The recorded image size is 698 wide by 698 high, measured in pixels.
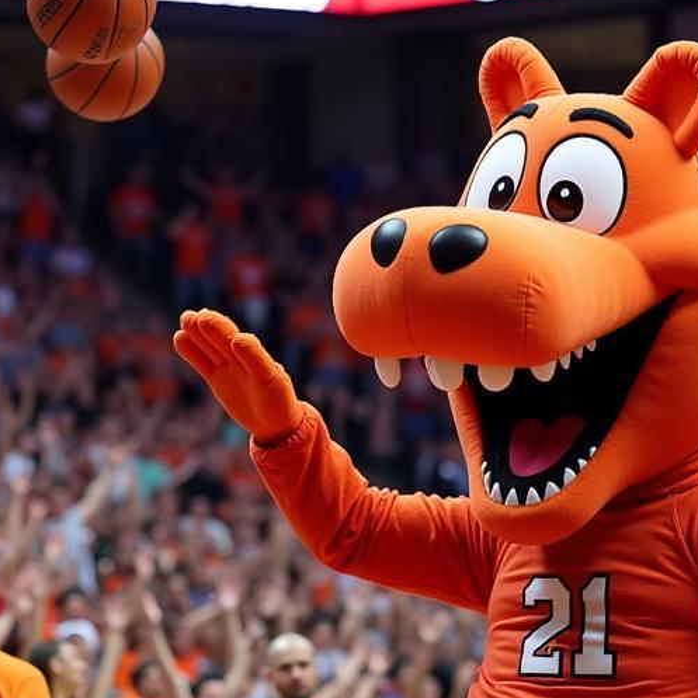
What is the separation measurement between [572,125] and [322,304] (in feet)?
54.6

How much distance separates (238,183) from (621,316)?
19.1 m

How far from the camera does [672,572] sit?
184 inches

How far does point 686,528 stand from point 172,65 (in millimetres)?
21072

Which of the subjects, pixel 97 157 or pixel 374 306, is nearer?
pixel 374 306

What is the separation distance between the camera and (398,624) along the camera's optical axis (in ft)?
50.2

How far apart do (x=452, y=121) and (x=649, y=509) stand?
1943 cm

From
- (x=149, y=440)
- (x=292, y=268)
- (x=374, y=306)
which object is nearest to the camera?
(x=374, y=306)

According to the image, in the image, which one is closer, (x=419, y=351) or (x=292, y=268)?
(x=419, y=351)

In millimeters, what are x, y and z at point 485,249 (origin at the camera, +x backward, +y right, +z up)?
(-4353, 264, 193)

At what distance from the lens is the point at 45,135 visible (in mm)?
23229

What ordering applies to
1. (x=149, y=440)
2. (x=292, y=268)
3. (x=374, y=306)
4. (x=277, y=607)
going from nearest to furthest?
1. (x=374, y=306)
2. (x=277, y=607)
3. (x=149, y=440)
4. (x=292, y=268)

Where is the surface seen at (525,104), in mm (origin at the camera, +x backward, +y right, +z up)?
(-5121, 404, 557)

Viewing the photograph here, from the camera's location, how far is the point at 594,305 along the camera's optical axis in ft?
14.7

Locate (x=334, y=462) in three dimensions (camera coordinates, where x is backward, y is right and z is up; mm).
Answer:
(-5128, -32, -260)

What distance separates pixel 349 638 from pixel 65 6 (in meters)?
7.86

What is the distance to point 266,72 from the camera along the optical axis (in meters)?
25.1

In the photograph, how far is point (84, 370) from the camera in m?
19.2

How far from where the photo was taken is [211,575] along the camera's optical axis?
15.0 meters

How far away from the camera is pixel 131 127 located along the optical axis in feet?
79.7

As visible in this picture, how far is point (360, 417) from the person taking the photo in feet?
68.7

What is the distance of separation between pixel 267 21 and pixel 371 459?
4.73 meters
